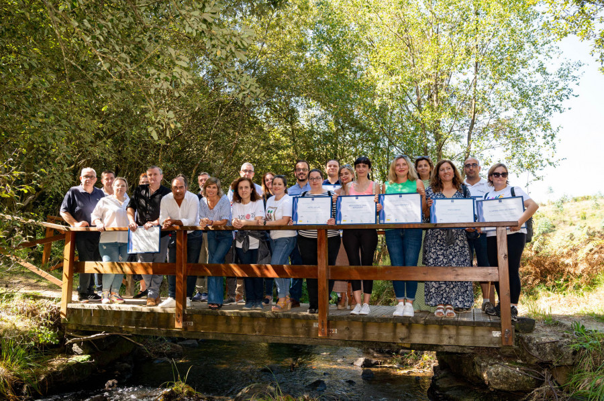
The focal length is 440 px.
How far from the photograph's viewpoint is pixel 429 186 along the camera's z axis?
5.75 meters

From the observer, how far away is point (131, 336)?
8.56 meters

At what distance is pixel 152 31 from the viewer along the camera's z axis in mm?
5641

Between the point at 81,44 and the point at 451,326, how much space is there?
266 inches

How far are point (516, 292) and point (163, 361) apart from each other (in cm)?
673

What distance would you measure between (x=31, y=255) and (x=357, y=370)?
931 centimetres

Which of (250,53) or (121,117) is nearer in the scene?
(121,117)

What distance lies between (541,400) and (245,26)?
17.5ft

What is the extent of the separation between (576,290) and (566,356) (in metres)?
4.12

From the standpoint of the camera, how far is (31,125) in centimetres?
612

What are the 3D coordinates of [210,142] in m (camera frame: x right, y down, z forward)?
(-3.08, -1.95, 14.64)

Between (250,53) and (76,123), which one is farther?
(250,53)

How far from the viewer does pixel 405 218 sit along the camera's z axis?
5.27m

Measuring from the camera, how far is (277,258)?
5.87 meters

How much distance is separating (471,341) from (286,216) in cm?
268

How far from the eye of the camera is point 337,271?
17.7ft

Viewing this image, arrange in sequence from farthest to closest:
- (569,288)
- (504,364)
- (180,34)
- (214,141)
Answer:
(214,141) → (569,288) → (180,34) → (504,364)

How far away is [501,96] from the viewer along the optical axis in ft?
50.5

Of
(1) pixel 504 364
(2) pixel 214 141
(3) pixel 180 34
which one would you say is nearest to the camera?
(1) pixel 504 364

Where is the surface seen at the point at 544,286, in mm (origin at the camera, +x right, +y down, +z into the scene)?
(4994, 1775, 8977)

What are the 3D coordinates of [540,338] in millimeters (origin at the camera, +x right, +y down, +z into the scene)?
(2843, 1643, 5195)

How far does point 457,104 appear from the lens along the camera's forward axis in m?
16.5

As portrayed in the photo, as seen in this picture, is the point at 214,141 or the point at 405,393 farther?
the point at 214,141
